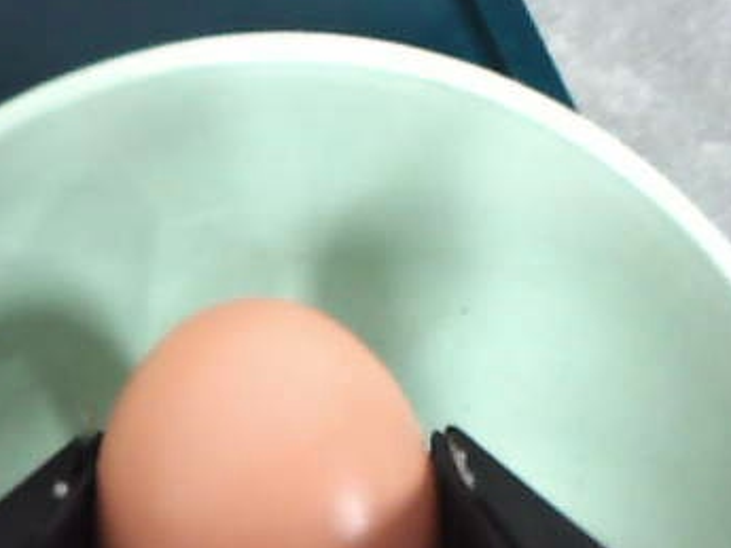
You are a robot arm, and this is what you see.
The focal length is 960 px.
How much farther off is the point at (24, 77) than the point at (371, 113), in meters? Format: JSON -> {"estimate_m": 0.032}
State how much farther from the camera the point at (700, 400) is than the point at (11, 534). In meters, please. Format: JSON -> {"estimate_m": 0.041}
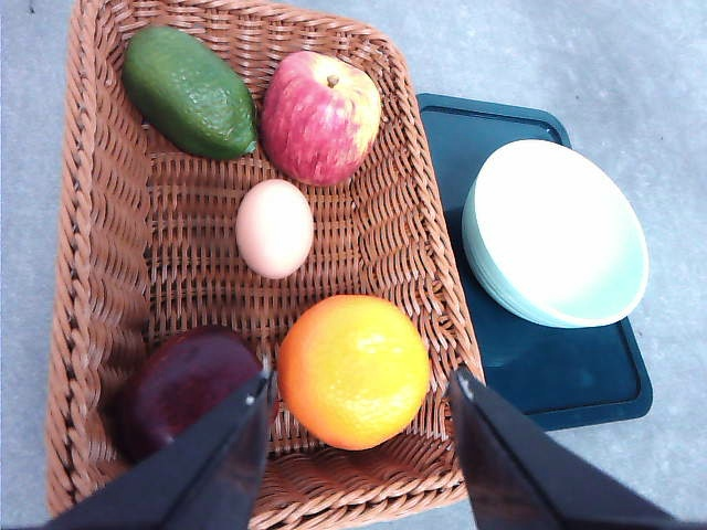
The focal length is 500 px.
How much farther off is the point at (477, 181) than the point at (268, 423), in meters? Format: JSON -> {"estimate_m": 0.216}
State how much farther from the camera the point at (508, 260) is than the point at (449, 330). In meters, please. Format: JSON -> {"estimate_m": 0.103}
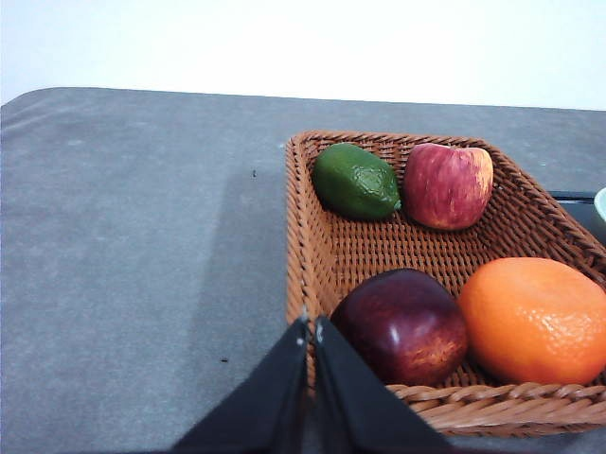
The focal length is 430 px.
How much farther off is the point at (11, 278) than the point at (482, 367), in meters? Format: JSON -> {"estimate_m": 0.067}
